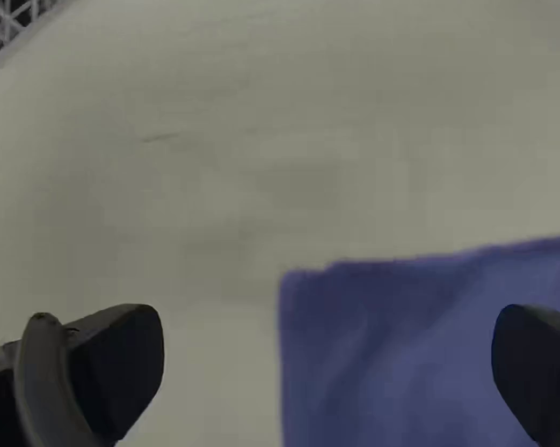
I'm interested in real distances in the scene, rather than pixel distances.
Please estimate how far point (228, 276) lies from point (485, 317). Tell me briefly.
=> Best guess: 17.8 centimeters.
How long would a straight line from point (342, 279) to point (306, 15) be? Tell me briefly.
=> It comes to 41.9 centimeters.
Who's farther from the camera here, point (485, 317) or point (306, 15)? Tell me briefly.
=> Point (306, 15), by depth.
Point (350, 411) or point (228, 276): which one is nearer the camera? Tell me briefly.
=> Point (350, 411) is in front.
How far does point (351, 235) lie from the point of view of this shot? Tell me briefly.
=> Maybe 21.9 centimeters.
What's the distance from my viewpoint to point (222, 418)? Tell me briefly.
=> That's 16.8 centimeters.
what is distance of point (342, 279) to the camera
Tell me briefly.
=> Maybe 20.1 centimeters.
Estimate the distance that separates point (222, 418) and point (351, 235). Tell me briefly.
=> Best guess: 15.3 centimeters.
